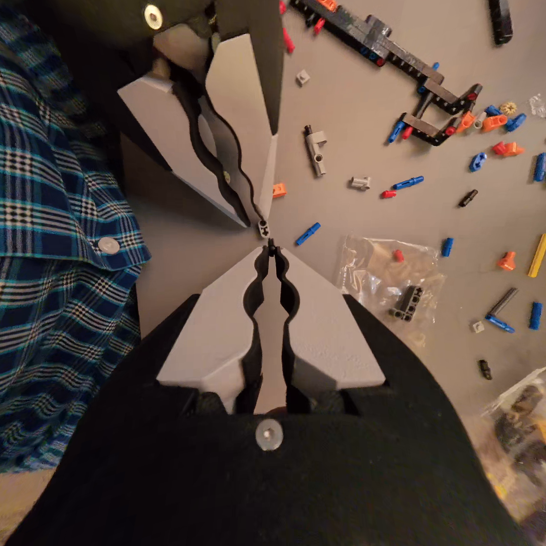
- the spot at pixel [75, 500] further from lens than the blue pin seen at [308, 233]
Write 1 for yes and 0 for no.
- 0
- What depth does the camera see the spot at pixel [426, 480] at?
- 4.4cm.
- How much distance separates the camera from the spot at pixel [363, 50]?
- 18.8cm.
